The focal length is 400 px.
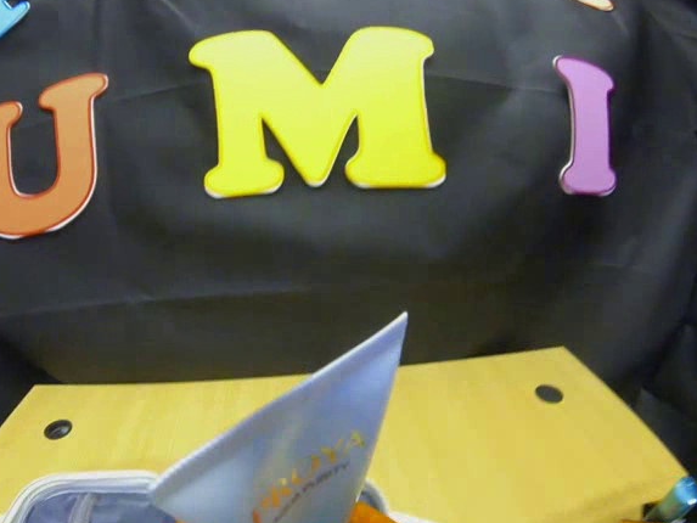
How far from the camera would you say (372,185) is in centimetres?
52.7

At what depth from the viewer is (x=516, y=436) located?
0.451 m

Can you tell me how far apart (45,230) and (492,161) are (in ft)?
2.247

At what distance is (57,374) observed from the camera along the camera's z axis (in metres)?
0.515

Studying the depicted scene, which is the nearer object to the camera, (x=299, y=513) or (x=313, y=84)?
(x=299, y=513)

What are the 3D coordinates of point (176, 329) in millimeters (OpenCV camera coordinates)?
(-259, 110, 532)

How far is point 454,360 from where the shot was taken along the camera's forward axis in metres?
0.635

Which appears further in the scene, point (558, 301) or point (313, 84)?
point (558, 301)

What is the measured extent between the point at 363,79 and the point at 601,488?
688 mm

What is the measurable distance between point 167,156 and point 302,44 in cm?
26.1

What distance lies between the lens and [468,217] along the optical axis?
56.1 centimetres

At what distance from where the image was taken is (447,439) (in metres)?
0.449

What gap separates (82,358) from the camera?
0.516m

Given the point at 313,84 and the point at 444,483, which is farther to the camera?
the point at 313,84

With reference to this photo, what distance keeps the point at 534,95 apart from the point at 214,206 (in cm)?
54.0

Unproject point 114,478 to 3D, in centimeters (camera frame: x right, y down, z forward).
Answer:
(-23.8, 24.5, 28.1)

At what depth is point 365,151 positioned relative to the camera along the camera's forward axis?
51.4cm

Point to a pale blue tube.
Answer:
(293, 466)

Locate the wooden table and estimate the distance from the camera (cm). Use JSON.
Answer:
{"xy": [487, 443], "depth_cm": 44.0}
